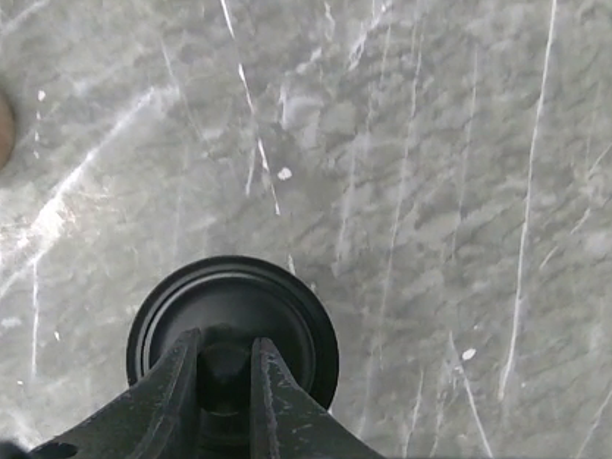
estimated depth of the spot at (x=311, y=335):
17.1 centimeters
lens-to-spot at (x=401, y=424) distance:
31.2 centimeters
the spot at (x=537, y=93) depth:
34.2 centimeters
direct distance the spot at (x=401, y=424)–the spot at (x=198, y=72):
21.6 centimeters
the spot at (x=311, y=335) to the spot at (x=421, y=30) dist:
21.8 centimeters
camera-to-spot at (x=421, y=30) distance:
32.8 centimeters
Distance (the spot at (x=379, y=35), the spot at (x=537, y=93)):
9.7 centimeters
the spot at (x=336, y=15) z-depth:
31.7 centimeters
